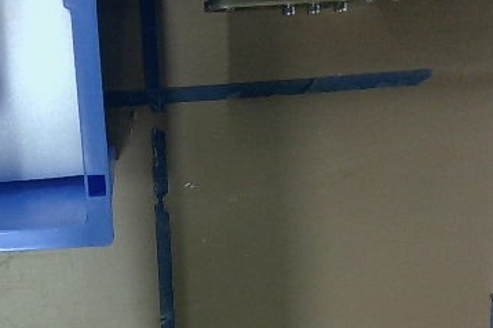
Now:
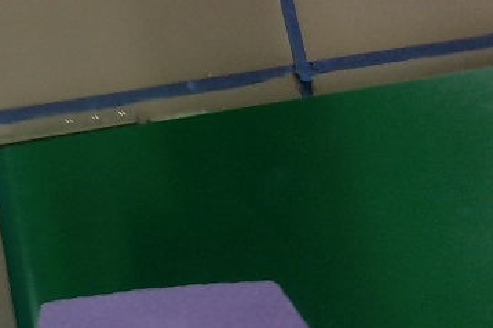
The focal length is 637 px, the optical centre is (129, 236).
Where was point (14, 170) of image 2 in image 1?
out of view
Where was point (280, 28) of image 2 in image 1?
out of view
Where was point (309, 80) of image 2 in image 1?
out of view
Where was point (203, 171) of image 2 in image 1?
out of view
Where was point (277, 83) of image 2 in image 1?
out of view
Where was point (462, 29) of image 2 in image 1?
out of view
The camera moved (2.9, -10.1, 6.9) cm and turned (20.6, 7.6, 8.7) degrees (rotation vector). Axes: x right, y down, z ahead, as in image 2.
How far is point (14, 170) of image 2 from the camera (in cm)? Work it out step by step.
In image 1: out of view, so can't triangulate
Depth by eye ≈ 31.8 cm
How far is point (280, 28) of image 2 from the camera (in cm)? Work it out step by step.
In image 1: out of view, so can't triangulate
Depth by eye ≈ 42.7 cm
